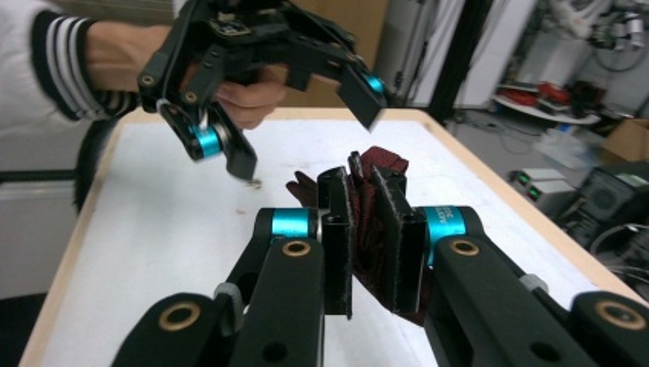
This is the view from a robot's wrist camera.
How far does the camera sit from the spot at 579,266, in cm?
39.7 centimeters
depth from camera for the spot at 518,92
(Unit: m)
2.640 meters
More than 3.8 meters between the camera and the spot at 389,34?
No
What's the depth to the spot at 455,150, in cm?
61.7 centimeters
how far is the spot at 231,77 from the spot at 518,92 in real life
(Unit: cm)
297.3 centimeters
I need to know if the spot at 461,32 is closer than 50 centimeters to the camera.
No
